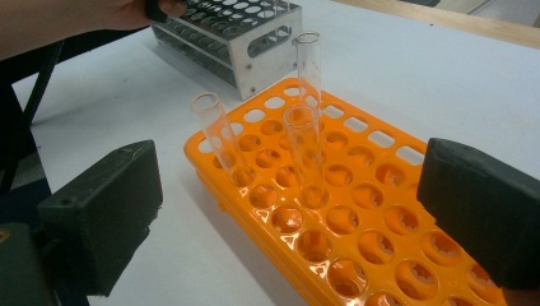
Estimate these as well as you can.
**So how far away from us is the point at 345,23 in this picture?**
16.7 in.

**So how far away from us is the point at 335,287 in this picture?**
5.3 in.

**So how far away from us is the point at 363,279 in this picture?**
5.4 in.

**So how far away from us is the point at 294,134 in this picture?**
4.9 in.

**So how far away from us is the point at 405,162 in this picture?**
7.0 in.

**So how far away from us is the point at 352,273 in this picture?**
5.5 in.

